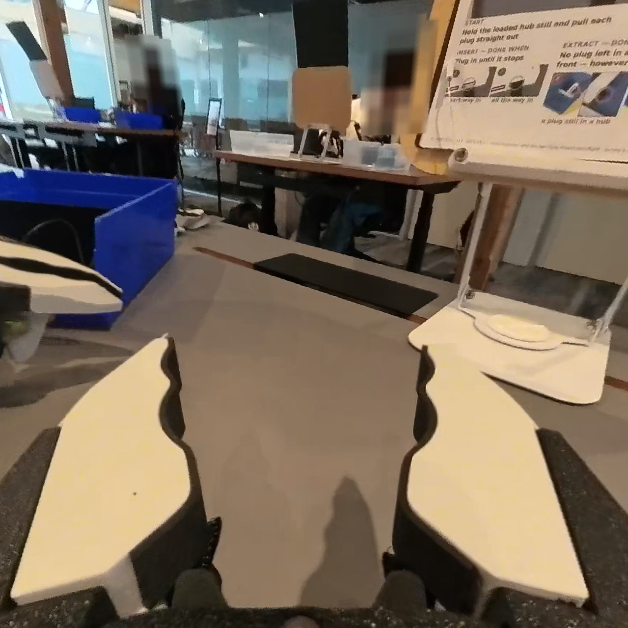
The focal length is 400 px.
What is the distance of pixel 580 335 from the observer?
44.2cm

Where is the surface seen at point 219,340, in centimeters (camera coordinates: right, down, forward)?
(-9.1, 2.9, 37.3)

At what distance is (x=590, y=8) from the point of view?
0.364 metres

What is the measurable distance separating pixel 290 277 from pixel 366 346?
0.705 feet

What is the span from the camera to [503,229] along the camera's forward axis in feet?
8.194

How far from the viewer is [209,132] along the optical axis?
3.885m

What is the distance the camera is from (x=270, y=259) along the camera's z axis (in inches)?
25.21

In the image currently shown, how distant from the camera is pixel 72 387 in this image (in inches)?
11.17

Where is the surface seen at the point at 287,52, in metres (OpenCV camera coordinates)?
(-0.291, -2.647, 4.560)

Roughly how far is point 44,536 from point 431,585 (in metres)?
0.066

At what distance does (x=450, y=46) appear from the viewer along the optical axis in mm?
419

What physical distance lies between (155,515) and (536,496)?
2.67 inches

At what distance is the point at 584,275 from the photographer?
3402 millimetres

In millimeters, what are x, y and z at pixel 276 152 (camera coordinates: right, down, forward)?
(-219, -860, 2347)

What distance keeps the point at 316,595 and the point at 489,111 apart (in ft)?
1.375

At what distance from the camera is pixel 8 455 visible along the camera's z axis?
0.713ft

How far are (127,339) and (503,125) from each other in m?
0.394
